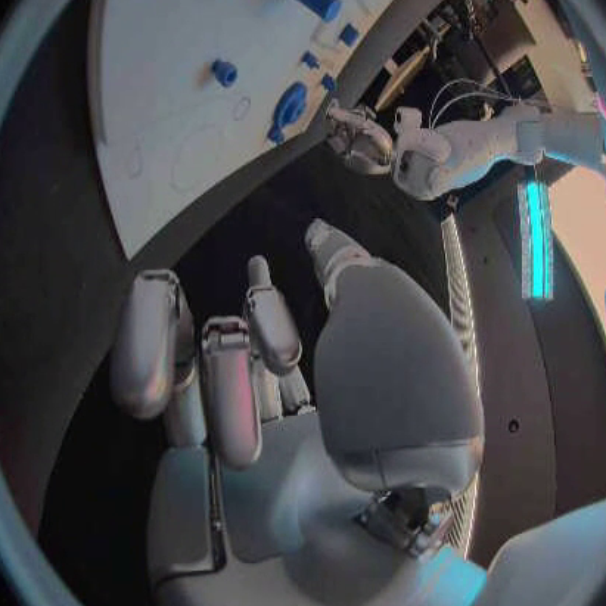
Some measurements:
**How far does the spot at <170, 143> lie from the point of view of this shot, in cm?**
11.5 cm

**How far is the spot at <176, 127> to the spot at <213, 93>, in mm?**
37 mm

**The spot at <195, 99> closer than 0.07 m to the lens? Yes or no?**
no

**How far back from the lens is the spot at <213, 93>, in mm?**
115 mm

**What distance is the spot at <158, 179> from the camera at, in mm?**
128 mm

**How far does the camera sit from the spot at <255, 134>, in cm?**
22.4 cm

